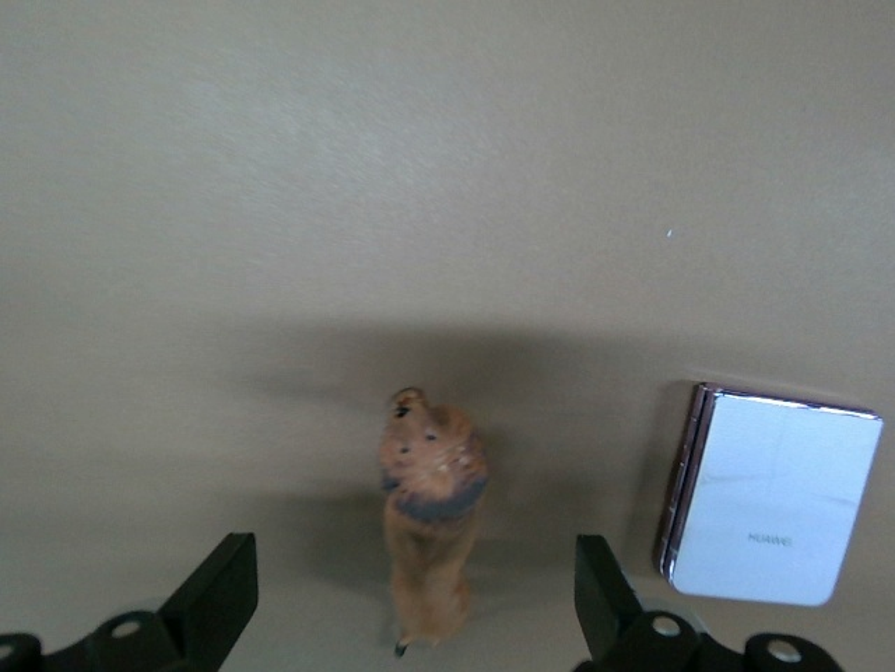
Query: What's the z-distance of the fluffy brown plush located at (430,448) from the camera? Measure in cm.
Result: Maybe 15.3 centimeters.
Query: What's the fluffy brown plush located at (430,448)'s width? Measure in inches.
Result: It measures about 1.1 inches.
